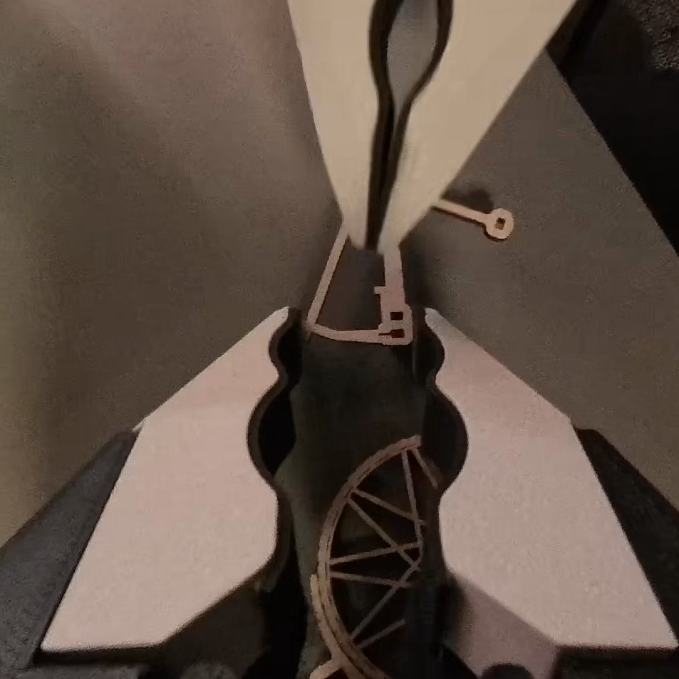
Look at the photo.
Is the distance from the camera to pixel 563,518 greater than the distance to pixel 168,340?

No.

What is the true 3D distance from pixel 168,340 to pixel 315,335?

Around 0.040 m.

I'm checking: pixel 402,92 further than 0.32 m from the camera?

No.

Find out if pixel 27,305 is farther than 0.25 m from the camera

No.

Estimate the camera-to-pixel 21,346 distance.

It's roughly 0.161 m from the lens.

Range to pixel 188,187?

Approximately 0.169 m.

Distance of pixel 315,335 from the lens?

Roughly 0.156 m.

